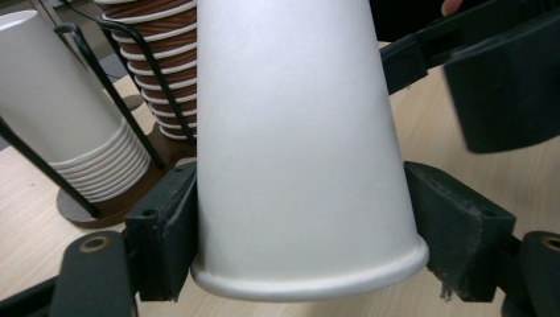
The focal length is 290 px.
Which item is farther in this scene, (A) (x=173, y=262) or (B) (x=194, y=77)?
(B) (x=194, y=77)

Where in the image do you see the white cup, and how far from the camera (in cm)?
(297, 132), 6.4 cm

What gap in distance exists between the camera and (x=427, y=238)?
0.07 m

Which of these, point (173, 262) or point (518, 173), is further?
point (518, 173)

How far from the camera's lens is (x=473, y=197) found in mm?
65

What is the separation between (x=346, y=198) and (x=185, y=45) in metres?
0.21

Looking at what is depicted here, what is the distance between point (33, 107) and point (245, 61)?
19.3 centimetres

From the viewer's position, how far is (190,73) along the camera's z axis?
239mm

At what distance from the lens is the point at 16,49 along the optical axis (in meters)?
0.17

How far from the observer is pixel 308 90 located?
0.211 feet

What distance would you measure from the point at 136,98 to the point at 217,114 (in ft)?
1.25

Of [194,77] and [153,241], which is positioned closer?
[153,241]

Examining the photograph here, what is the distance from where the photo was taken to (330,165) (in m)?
0.06

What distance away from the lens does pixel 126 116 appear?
0.728 feet

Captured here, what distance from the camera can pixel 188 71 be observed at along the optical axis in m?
0.24

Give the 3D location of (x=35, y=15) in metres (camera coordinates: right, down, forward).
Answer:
(-0.155, -0.091, 0.181)

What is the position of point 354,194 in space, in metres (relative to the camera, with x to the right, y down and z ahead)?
(0.017, 0.008, 0.065)

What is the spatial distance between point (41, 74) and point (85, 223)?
12.0 centimetres
